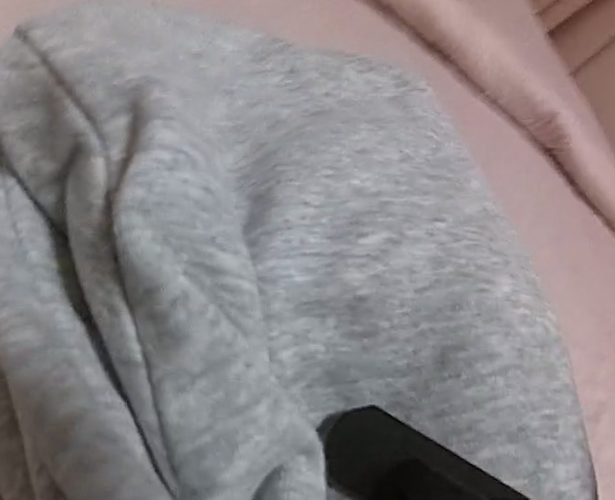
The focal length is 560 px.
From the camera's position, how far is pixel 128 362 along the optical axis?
0.279ft

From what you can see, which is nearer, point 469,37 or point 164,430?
point 164,430

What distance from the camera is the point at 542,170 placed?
0.782 meters

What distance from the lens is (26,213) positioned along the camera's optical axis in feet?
0.324

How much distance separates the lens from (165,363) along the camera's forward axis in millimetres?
86

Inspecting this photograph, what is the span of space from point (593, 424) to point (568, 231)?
0.320 meters

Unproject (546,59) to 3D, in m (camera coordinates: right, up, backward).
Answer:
(0.483, 0.395, -1.011)

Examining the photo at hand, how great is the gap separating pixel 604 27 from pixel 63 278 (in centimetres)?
186.6

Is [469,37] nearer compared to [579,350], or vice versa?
[579,350]

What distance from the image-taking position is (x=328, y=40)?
48.9cm

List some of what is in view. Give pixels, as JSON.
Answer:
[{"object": "folded grey knit garment", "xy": [260, 308]}]

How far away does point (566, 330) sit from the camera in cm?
53.6

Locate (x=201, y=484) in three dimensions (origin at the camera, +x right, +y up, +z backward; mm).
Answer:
(-16, -36, -79)

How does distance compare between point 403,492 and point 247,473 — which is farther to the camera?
point 403,492

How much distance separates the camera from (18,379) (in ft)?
0.257

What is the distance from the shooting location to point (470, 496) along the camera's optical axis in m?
0.124

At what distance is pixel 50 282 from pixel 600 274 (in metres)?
0.814

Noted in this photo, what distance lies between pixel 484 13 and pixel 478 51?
0.198 metres
